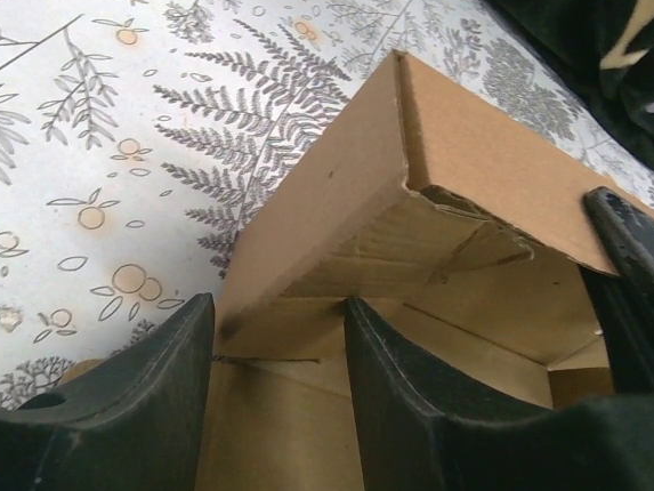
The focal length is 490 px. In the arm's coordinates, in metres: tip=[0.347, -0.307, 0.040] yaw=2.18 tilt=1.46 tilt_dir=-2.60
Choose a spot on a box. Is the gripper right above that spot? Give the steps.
Box: pixel (422, 217)
Going straight down, the gripper lands at: (282, 306)
Offset right in the image ≈ 0.006 m
Offset up in the image ≈ 0.000 m
Image right, in the arm's axes = (cos(yaw), sin(yaw)) = (cos(2.18), sin(2.18)) = (-0.572, 0.820)
Image up, in the arm's axes = (-sin(yaw), cos(yaw)) = (-0.820, -0.572)
Move = offset right × image right + offset up × image up = 0.006 × (-0.572, 0.820) + 0.000 × (-0.820, -0.572) = (-0.003, 0.005) m
Goal = tip + move = (0.347, -0.307) + (-0.003, 0.005) = (0.344, -0.302) m
Length of the move = √((-0.003)² + 0.005²) = 0.006 m
Lined up (within 0.02 m)? 0.006 < 0.02, so yes
